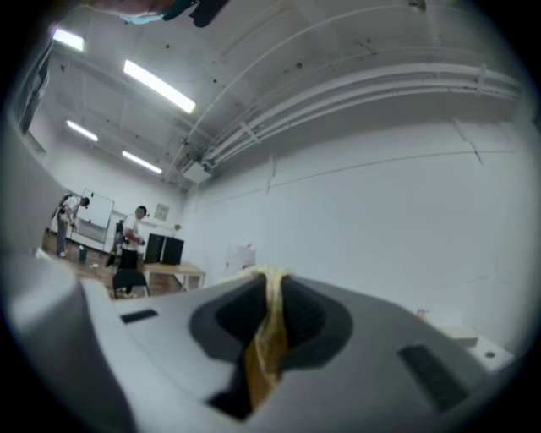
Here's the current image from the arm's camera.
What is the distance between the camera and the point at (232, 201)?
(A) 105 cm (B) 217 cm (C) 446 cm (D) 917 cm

B

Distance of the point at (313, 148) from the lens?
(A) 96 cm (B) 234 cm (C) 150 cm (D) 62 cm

C

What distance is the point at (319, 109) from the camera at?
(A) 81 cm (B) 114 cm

B

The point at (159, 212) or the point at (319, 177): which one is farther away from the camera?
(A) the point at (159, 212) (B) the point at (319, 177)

A

